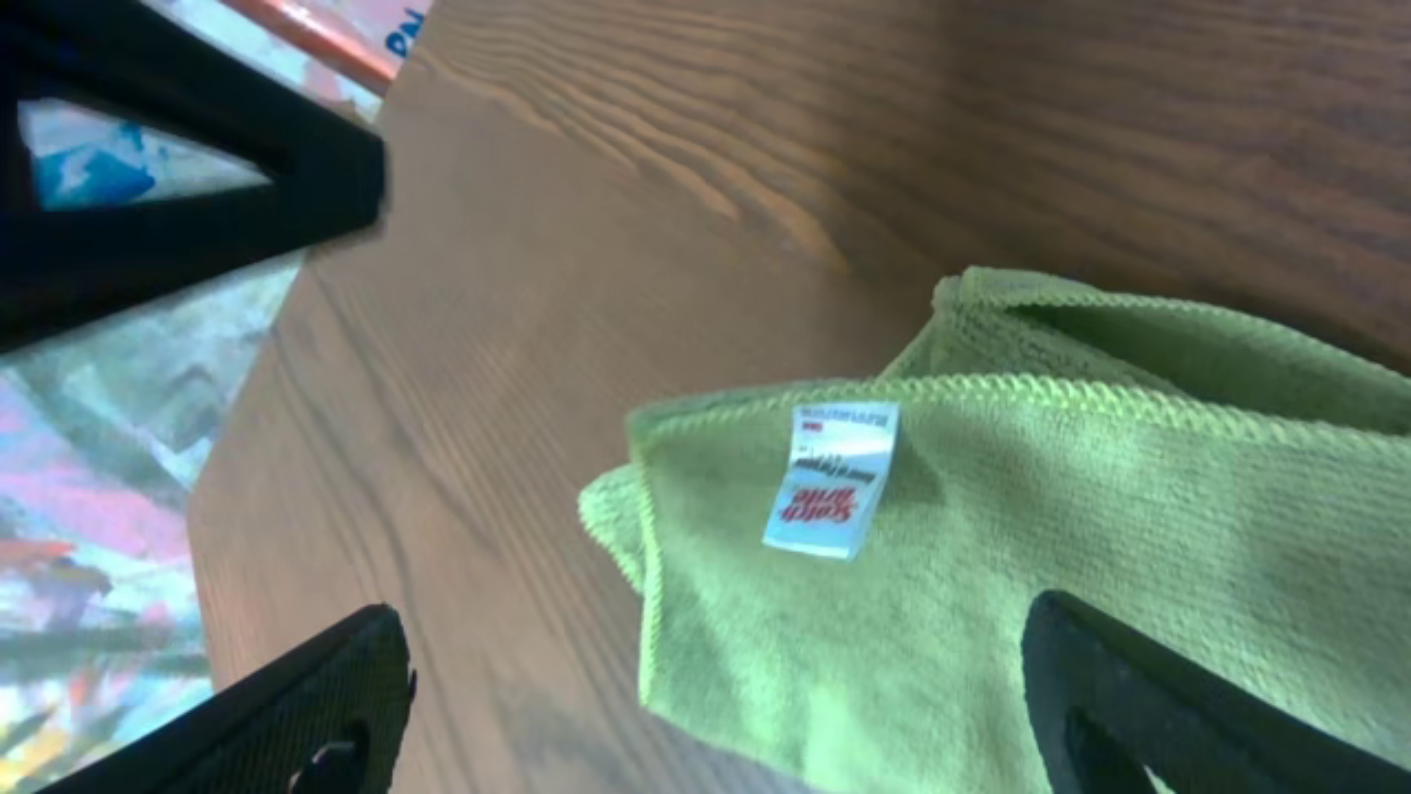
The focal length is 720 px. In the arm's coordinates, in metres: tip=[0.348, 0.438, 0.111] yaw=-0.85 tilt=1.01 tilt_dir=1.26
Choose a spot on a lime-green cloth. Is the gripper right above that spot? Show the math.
Lime-green cloth: pixel (1173, 506)
Going straight down, the gripper lands at: (955, 670)
Gap right in the picture ~ 0.050 m
Gap up in the picture ~ 0.027 m
Picture right, in the arm's axes = (cos(yaw), sin(yaw)) = (cos(-0.85), sin(-0.85)) = (0.660, -0.751)
Picture up, in the arm's axes = (-sin(yaw), cos(yaw)) = (0.751, 0.660)
Move = gap right * picture right + gap up * picture up = 0.050 * (0.660, -0.751) + 0.027 * (0.751, 0.660) = (0.053, -0.020) m
Target = tip + move = (0.348, 0.438) + (0.053, -0.020) = (0.401, 0.418) m
Distance to move = sqrt(0.053**2 + (-0.020)**2) = 0.057 m
Lined up (within 0.02 m)? 0.057 >= 0.02, so no
